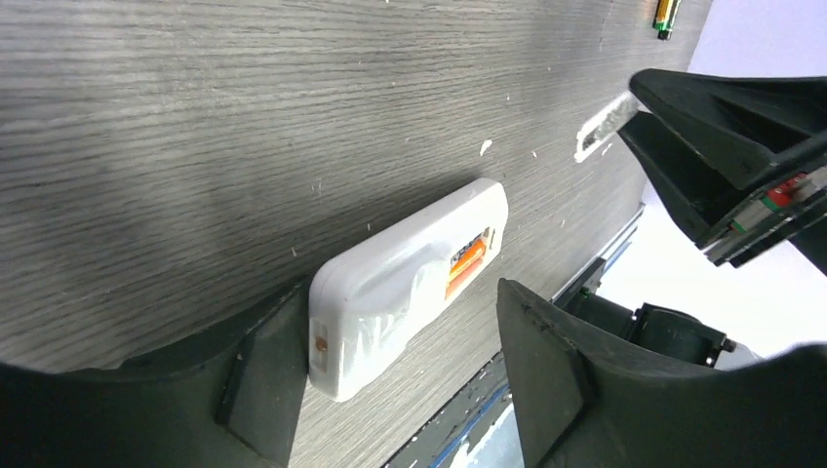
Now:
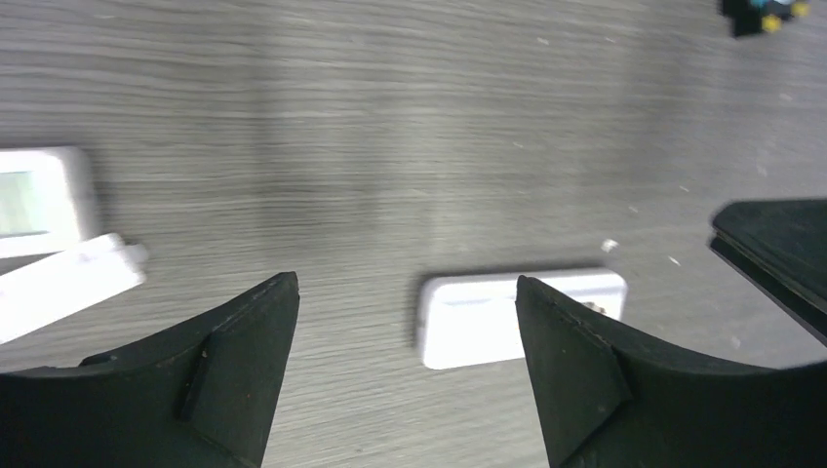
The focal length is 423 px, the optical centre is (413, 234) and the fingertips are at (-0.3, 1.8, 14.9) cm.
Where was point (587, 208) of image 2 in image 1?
[464, 99]
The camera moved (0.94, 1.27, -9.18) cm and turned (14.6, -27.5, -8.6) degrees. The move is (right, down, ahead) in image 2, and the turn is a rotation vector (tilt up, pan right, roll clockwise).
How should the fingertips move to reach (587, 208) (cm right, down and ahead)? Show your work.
Same point in image 1: (464, 99)
Lens distortion: small
Corrected for the turn = (464, 99) rotated by (-14.6, 27.5, 8.6) degrees = (710, 225)
Shift in x = 710 - 587 = 123 px
Pixels from centre = 710 - 413 = 297 px
Depth = (focal length * move right - pixels from centre * move ahead) / shift = (423 * 0.94 - 297 * (-9.18)) / 123 = (397.62 - (-2726.46)) / 123 = 3124.08 / 123 = 25.4 cm
Right of the camera = (x - centre x) * depth / focal length = (587 - 413) * 25.4 / 423 = 10.4 cm
Down from the camera = (y - centre y) * depth / focal length = (208 - 234) * 25.4 / 423 = -1.6 cm
Offset = (right, down, depth) - fingertips = (10.4, -1.6, 25.4) - (-0.3, 1.8, 14.9) = (10.7, -3.4, 10.5) cm
Would closing now pinch that exact spot? no
